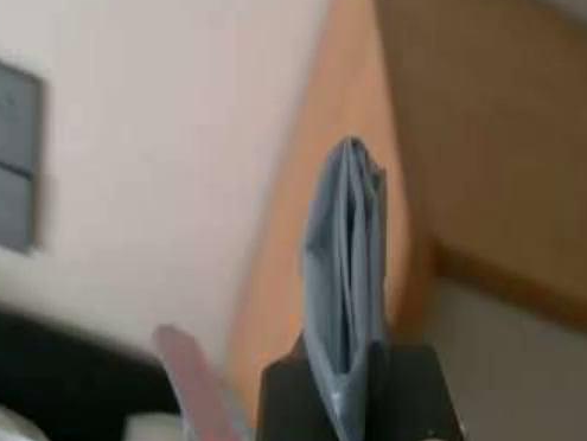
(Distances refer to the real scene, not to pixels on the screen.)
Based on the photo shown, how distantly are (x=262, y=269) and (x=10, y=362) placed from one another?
334 mm

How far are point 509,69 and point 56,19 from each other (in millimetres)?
408

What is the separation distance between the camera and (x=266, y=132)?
23.59 inches

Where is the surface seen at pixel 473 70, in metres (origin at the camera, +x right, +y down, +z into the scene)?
(0.117, -0.072, 0.373)

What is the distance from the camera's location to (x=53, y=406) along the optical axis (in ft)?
2.305

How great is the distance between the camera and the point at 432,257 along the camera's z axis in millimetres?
246

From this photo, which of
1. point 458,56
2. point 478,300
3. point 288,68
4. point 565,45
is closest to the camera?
point 478,300

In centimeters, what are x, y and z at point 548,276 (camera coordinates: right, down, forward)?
(11.7, 2.0, 26.1)

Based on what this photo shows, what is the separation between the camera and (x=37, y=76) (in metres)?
0.583

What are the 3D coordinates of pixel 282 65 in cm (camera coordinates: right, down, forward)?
(-1.0, -11.1, 56.4)

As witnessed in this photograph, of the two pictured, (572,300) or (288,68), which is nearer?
(572,300)

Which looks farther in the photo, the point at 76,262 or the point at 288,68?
the point at 76,262

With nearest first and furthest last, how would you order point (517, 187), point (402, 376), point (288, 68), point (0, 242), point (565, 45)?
point (402, 376), point (517, 187), point (565, 45), point (288, 68), point (0, 242)

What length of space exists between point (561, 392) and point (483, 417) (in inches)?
1.53

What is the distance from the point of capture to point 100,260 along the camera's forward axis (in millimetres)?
689

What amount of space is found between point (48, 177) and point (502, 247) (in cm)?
52.3

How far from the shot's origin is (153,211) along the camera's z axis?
25.74 inches

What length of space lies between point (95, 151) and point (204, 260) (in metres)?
0.153

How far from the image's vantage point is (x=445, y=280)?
248mm

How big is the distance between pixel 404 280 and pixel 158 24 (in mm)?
389

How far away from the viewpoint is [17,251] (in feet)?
2.228

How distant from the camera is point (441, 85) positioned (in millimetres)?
341

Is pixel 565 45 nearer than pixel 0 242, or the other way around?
pixel 565 45
